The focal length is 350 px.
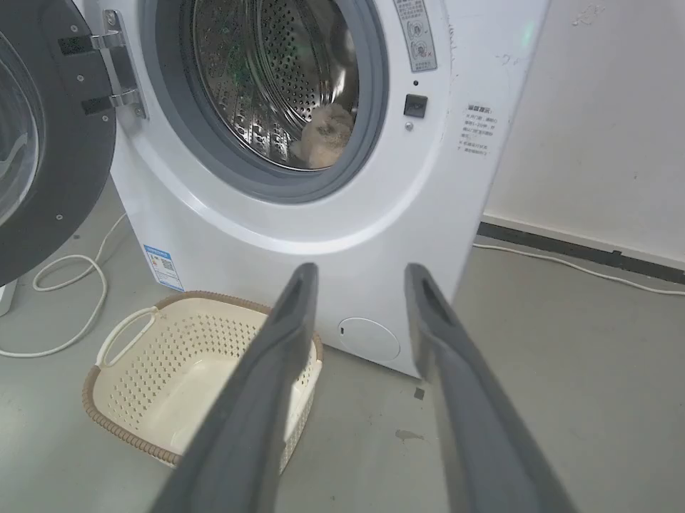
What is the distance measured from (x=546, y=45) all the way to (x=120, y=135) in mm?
837

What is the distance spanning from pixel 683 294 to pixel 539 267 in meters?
0.360

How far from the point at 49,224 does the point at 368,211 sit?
18.23 inches

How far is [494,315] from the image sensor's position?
0.801 m

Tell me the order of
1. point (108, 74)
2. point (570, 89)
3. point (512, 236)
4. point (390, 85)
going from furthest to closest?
point (512, 236), point (570, 89), point (108, 74), point (390, 85)

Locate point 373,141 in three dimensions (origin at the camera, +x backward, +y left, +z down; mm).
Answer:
(-455, -41, -146)

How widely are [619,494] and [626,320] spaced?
42.5 cm

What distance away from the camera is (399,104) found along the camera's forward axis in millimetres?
416

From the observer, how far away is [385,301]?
56.1 centimetres

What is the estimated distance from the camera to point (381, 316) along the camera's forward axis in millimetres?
586

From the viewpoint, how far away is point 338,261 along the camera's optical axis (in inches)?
21.86

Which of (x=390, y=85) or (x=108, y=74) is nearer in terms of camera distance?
(x=390, y=85)

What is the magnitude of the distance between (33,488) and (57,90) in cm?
59.2

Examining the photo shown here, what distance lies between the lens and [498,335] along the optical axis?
0.756 metres

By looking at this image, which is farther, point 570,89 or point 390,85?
point 570,89

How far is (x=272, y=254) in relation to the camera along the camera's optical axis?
601mm

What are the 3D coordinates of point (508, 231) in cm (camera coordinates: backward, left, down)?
(-98.7, -47.3, -7.1)

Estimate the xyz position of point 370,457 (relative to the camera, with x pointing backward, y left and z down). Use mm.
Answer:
(-565, -48, 337)

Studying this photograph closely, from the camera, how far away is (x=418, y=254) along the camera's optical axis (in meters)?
0.487

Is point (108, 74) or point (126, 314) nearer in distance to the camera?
point (108, 74)

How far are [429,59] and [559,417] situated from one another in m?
0.639

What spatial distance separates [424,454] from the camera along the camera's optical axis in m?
0.568

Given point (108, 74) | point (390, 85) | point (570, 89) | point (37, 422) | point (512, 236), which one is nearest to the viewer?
point (390, 85)
